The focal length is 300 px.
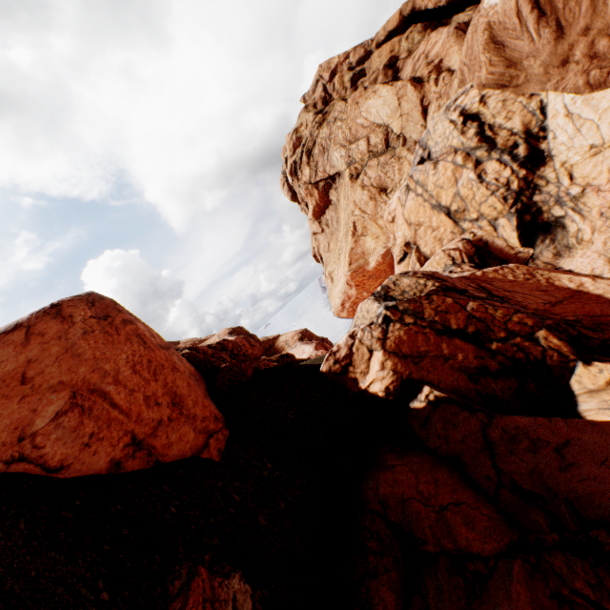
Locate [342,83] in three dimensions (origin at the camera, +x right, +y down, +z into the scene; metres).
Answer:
(4.19, -24.66, 33.94)

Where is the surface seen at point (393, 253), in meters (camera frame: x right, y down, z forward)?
(7.17, -4.23, 24.81)

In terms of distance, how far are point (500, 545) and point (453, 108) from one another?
61.3ft

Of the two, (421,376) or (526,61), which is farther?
(526,61)

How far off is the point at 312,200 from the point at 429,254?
20.3 metres

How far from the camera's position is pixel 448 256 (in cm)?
1400

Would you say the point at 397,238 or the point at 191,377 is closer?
the point at 191,377

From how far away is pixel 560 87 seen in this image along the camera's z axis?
41.2 feet

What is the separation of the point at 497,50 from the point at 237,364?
57.5 feet

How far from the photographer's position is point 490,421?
640 centimetres

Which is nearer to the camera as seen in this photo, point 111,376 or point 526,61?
point 111,376

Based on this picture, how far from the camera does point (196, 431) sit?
6.72 m

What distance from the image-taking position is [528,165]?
13367 mm

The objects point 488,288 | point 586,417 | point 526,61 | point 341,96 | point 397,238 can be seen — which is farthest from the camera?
point 341,96

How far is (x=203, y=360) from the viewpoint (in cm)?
952

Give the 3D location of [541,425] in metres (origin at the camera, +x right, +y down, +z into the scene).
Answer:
(4.42, 2.25, 5.69)

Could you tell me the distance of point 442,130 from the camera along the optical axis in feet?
53.8

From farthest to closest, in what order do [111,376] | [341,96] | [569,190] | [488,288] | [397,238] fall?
[341,96]
[397,238]
[569,190]
[488,288]
[111,376]

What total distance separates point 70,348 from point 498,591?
847 centimetres

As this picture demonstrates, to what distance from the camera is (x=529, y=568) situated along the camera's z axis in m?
4.31

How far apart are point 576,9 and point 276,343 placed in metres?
50.0

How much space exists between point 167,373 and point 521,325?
30.6 ft

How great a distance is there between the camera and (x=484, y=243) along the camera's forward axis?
1445cm
